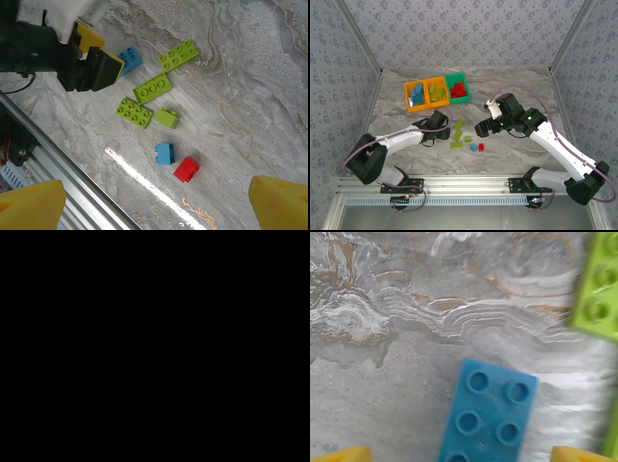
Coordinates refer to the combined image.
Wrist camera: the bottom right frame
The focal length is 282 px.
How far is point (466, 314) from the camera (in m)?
0.132
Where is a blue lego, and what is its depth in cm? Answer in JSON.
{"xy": [480, 451], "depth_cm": 10.8}
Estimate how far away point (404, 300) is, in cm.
13.1
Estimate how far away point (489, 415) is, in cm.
10.8
